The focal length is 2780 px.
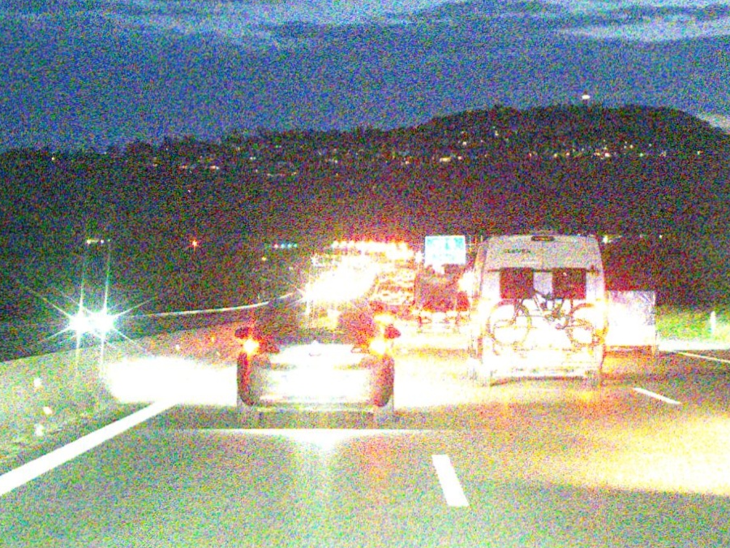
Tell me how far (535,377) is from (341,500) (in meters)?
23.3

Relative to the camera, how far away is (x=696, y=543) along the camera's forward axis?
17.4 m

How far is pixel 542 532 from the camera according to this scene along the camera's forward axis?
18.2m

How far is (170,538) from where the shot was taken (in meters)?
17.4

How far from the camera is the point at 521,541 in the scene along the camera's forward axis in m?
17.4

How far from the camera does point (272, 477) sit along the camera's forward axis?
23119mm

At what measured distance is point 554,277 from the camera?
43.0m

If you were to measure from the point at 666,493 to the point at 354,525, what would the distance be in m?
3.81

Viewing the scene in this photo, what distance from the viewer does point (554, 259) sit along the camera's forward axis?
43047mm

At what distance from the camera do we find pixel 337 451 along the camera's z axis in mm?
26741

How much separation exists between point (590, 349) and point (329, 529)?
24594 mm

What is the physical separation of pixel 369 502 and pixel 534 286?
2308 cm

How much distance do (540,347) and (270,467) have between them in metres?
18.4

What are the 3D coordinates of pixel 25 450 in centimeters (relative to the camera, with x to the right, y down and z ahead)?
(-321, 165, 2629)

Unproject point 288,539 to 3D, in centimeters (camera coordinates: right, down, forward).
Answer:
(-48, 167, 1761)

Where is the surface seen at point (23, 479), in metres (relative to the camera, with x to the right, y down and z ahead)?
(-2.79, 1.67, 22.68)

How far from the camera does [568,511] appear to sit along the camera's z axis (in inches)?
779

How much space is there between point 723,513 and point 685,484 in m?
2.92
